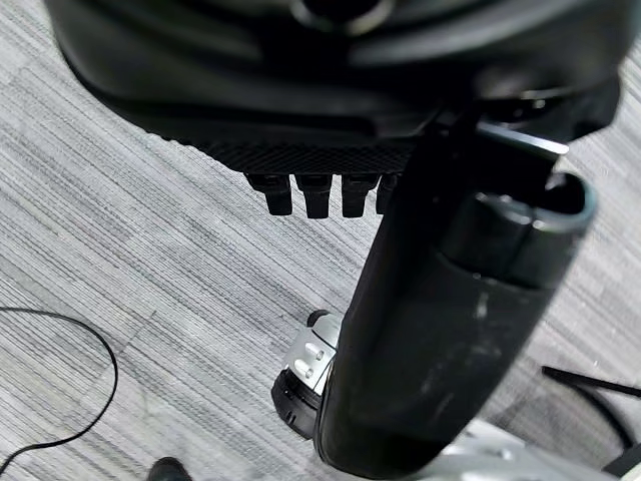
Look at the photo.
At what distance from the camera does the spot at pixel (x=568, y=445) appear (inches)? Digits only.
29.0
Under 39 inches from the camera, the spot at pixel (x=151, y=233)? Reply YES or NO.
YES.
How far does the camera sit from the spot at pixel (x=191, y=332) (inches)? Digits only.
22.3
Tell me the distance from the camera to the spot at pixel (x=538, y=422). [inches] Digits only.
28.6
How far away does the spot at pixel (x=83, y=194) sit from the point where this was shot (inches)? Digits only.
22.2
dist the spot at pixel (x=568, y=445) to the spot at pixel (x=538, y=422) (inches)? Digits only.
4.2
Looking from the camera, how much further away is the spot at pixel (x=567, y=445) than the spot at pixel (x=266, y=253) (inches)? Digits only.
4.9
How far is the spot at pixel (x=83, y=194) to the spot at pixel (x=266, y=253) (inches)? Digits only.
13.7
